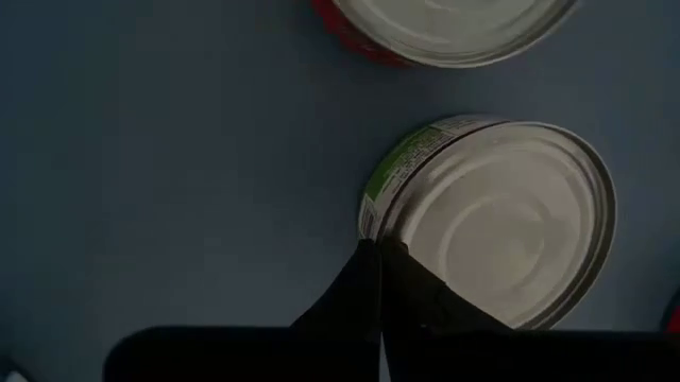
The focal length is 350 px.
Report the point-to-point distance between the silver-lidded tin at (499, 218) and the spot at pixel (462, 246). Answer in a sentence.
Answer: I get 17 mm.
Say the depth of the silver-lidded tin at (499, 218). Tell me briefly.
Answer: Estimated at 126 mm.
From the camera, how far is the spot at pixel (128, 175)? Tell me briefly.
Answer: Somewhere near 112 mm.
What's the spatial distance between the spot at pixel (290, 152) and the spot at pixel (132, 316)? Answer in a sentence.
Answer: It comes to 85 mm.
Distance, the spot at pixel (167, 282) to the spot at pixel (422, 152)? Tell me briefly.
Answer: Around 102 mm, point to point.
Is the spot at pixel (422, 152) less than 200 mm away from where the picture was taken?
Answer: Yes.
